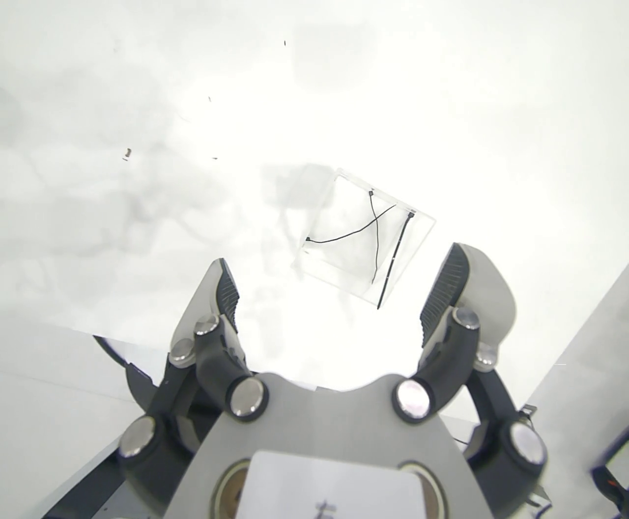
Prompt: Find the depth of the surface at (453, 375). Give it in centimetres. Just the number.
Response: 6

Prompt: What distance is the surface at (140, 431) from the camera at? Give it in centimetres. Just the number.
Response: 6

Prompt: What's the depth to the surface at (392, 39)? Give it in centimetres. Just the number.
Response: 18

Prompt: Is the surface at (334, 72) more remote from the camera than the surface at (309, 267)?
Response: No.

